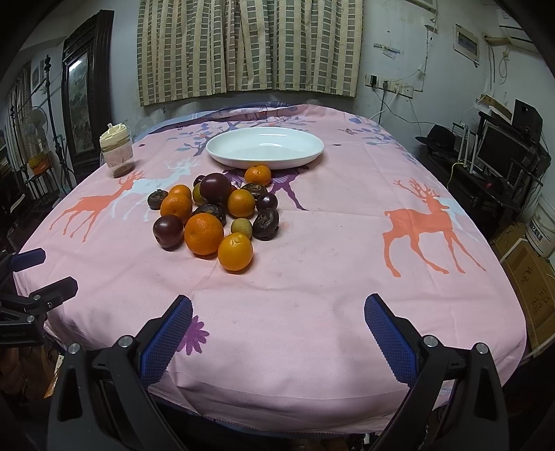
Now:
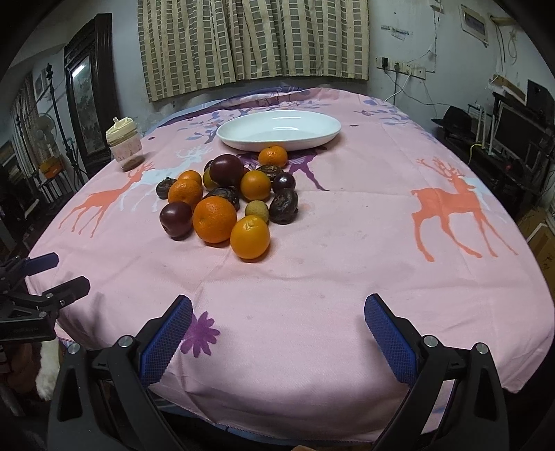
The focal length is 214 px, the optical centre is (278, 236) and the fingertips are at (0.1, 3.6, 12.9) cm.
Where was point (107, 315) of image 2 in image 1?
[103, 317]
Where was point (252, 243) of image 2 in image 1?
[237, 257]
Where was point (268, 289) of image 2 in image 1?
[251, 297]
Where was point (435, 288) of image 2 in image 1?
[400, 300]
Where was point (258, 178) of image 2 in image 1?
[244, 197]
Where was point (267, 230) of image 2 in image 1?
[250, 246]
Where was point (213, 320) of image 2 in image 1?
[203, 323]
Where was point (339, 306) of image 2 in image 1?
[312, 314]
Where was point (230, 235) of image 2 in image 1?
[217, 249]
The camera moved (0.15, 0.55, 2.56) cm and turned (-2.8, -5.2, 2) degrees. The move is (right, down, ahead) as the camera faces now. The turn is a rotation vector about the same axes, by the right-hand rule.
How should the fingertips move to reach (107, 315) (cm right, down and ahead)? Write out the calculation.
Same point in image 1: (103, 317)
Lens distortion: too large to triangulate
Depth: about 13.8 cm
Right of the camera: about -15.7 cm
Down from the camera: about 7.2 cm
From the fingertips = (right, down, depth) - fingertips = (-15.7, 7.2, 13.8) - (0.1, 3.6, 12.9) = (-15.8, 3.6, 0.9) cm
Between the fingers? no
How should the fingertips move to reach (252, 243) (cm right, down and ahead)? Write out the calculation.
Same point in image 1: (237, 257)
Lens distortion: small
Corrected for the turn = (237, 257) rotated by (2.8, 5.2, -2) degrees = (258, 247)
Parallax in x = 258 - 252 = 6 px, too small to triangulate
Depth: about 17.7 cm
Right of the camera = (x - centre x) * depth / focal length = (252 - 278) * 17.7 / 214 = -2.2 cm
Down from the camera = (y - centre y) * depth / focal length = (243 - 236) * 17.7 / 214 = 0.6 cm
From the fingertips = (right, down, depth) - fingertips = (-2.2, 0.6, 17.7) - (0.1, 3.6, 12.9) = (-2.3, -3.0, 4.8) cm
Between the fingers? no
